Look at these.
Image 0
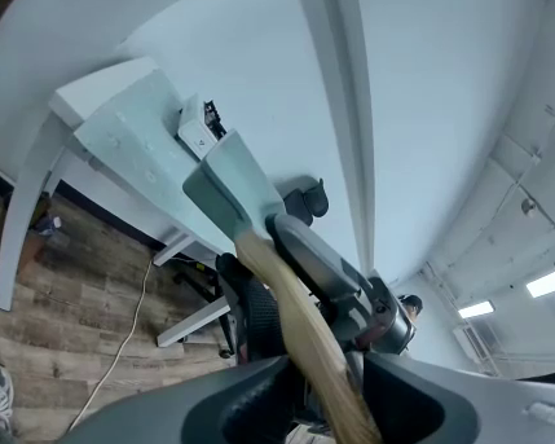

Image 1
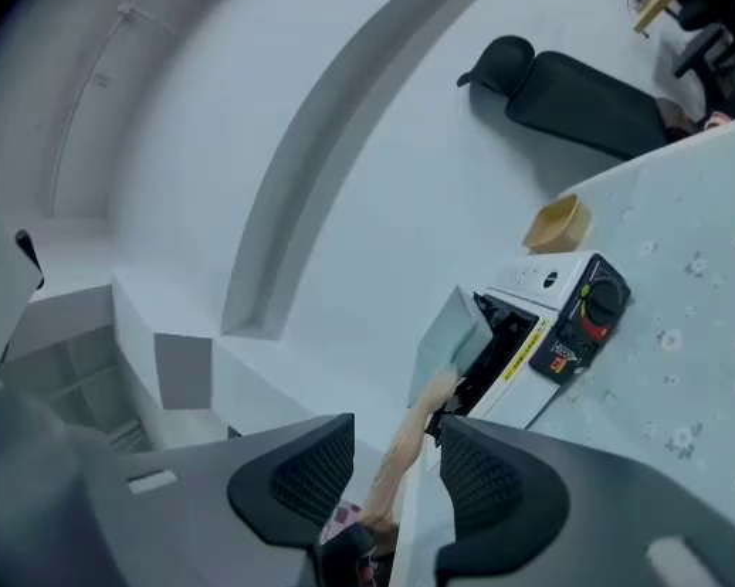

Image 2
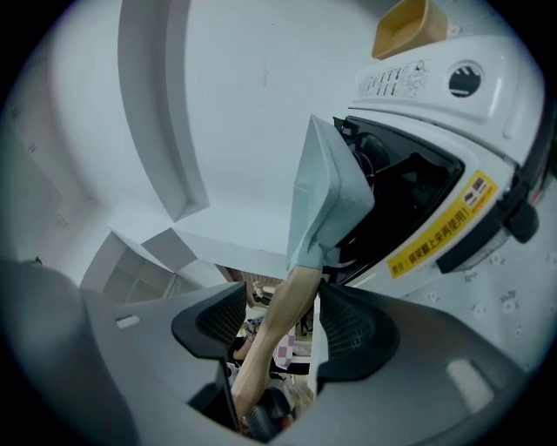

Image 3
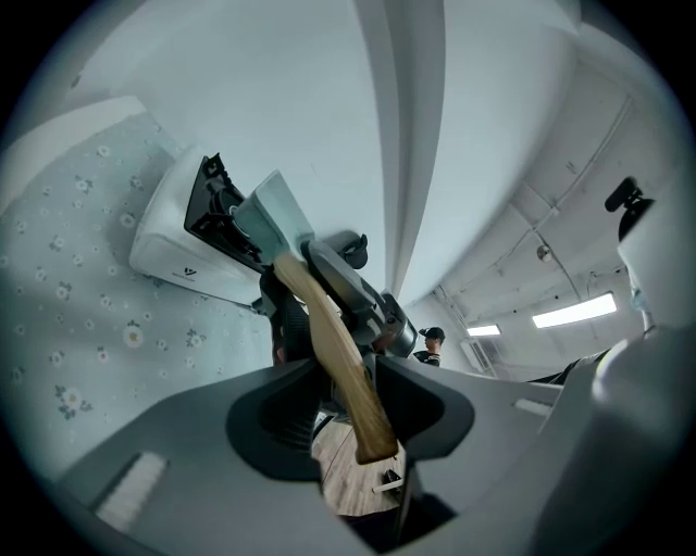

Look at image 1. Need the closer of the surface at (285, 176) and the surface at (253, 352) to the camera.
the surface at (285, 176)

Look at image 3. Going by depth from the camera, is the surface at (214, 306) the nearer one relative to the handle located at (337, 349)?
no

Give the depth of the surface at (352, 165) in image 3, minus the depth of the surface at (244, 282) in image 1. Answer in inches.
-4.1 inches

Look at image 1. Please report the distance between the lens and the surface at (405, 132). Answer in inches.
about 22.5 inches

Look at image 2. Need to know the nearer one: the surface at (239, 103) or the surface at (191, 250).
the surface at (239, 103)

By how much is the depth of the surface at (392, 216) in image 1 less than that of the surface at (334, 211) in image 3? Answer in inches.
4.1 inches

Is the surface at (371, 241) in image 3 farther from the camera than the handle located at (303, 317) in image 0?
yes

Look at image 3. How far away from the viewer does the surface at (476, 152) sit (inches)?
about 21.5 inches

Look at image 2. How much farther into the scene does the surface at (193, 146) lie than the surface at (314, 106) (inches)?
about 5.2 inches

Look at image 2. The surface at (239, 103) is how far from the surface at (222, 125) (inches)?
about 4.0 inches

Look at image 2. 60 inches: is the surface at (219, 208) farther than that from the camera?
no

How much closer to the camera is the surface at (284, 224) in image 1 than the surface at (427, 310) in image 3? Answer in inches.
138.8 inches

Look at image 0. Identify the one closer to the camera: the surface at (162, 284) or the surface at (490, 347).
the surface at (162, 284)

